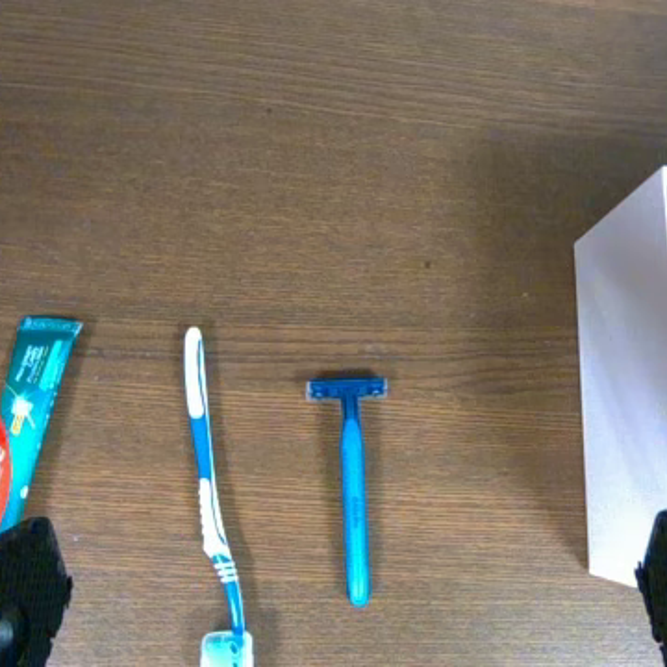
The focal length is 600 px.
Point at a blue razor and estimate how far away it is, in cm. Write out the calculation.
Position in the image: (347, 390)
Endpoints: (346, 378), (346, 586)
Size in pixels = 586 - 378 = 208 px
True size ≈ 10.4 cm
Distance = focal length · true size / size in pixels = 600 · 10.4 / 208 = 30.0 cm
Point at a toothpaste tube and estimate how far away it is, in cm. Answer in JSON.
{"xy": [47, 334], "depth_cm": 31.3}
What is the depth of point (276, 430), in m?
0.321
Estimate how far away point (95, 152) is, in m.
0.352
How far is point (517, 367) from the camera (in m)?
0.343
